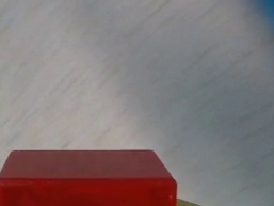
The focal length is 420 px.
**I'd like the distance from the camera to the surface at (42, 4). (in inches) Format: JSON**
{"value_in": 9.9}

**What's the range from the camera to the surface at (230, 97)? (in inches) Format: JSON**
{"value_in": 10.5}

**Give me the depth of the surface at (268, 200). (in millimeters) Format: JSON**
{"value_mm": 261}

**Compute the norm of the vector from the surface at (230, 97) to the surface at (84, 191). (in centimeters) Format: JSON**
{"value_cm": 20.6}

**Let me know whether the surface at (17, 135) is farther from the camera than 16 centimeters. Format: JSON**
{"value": true}

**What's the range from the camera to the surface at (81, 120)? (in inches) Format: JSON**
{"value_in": 9.6}

